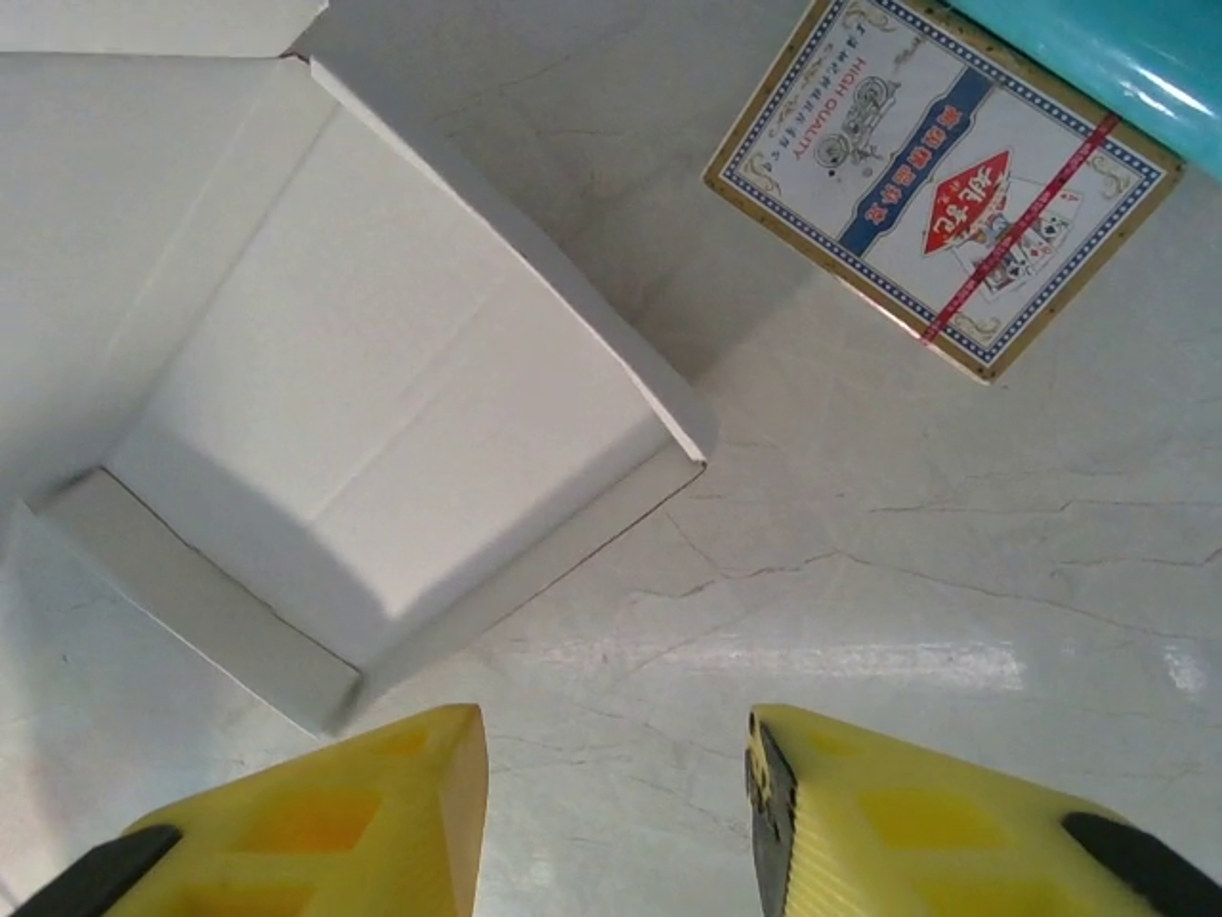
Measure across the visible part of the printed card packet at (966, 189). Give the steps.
Real span: about 8.7 cm
Opposite edges: (776, 59), (1089, 274)
Span in pixels = sqrt((1089 - 776)^2 + (274 - 59)^2) = 380 px
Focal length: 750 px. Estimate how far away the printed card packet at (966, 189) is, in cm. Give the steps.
Depth = focal length * real span / span in pixels = 750 * 8.7 / 380 = 17.2 cm
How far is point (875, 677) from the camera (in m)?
0.23
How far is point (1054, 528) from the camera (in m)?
0.20
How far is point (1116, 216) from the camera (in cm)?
16.2
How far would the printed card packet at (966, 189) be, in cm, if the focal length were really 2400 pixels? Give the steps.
Depth = focal length * real span / span in pixels = 2400 * 8.7 / 380 = 54.9 cm
